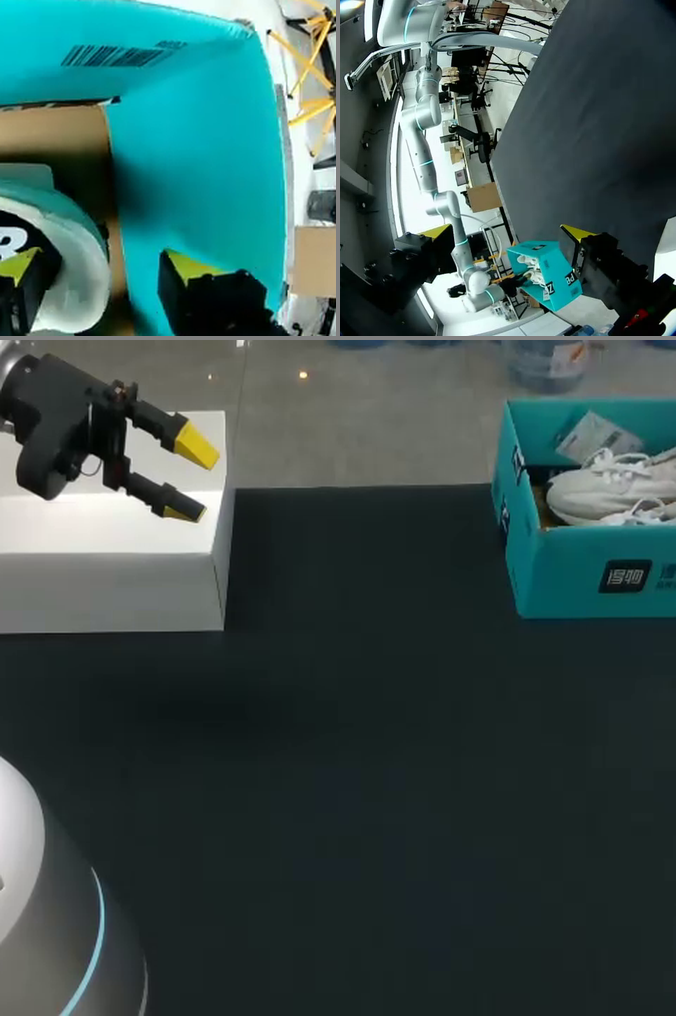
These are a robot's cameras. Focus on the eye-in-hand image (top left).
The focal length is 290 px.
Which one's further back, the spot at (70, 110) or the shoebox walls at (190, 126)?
The spot at (70, 110)
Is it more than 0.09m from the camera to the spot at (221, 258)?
Yes
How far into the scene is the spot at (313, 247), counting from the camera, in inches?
Approx. 65.4in
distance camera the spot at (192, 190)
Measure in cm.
Approx. 14.6cm
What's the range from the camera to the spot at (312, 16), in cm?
Approx. 176.6cm
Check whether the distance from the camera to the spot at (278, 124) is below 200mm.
Yes
